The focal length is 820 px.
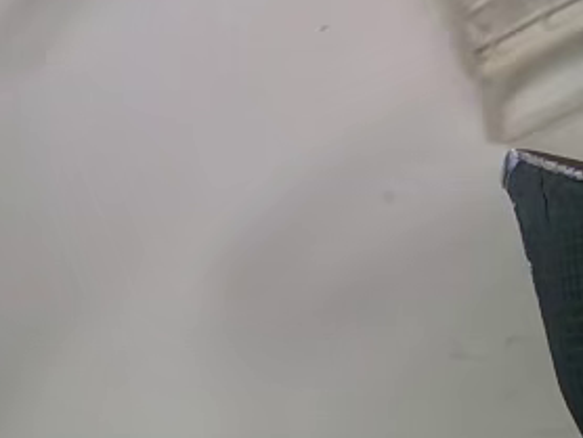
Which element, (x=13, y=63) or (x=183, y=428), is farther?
(x=13, y=63)

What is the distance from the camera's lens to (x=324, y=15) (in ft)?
0.774

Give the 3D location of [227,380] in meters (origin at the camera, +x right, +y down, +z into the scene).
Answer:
(-0.015, 0.037, 0.195)

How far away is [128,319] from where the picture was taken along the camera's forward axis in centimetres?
21.3

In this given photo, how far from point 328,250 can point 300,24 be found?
0.075 meters

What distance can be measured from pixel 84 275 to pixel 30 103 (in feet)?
0.248

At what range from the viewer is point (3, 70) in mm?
281

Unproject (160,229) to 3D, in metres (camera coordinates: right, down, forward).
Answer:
(-0.036, 0.003, 0.222)

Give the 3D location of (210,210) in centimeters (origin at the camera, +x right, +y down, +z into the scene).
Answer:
(-2.2, -0.2, 21.9)

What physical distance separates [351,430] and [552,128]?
0.081 metres

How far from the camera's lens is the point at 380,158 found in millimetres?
206

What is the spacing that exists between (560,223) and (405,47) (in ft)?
0.435

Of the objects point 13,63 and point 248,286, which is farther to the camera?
point 13,63

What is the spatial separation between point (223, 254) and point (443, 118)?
0.065 metres

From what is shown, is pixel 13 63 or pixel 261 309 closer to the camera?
pixel 261 309

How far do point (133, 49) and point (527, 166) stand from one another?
0.185 m

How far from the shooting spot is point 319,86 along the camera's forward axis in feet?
0.733

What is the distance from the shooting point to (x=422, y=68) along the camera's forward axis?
212 mm

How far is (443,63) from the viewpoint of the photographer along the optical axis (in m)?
0.210

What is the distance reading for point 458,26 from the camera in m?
0.200

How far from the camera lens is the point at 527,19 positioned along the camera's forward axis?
0.205 m
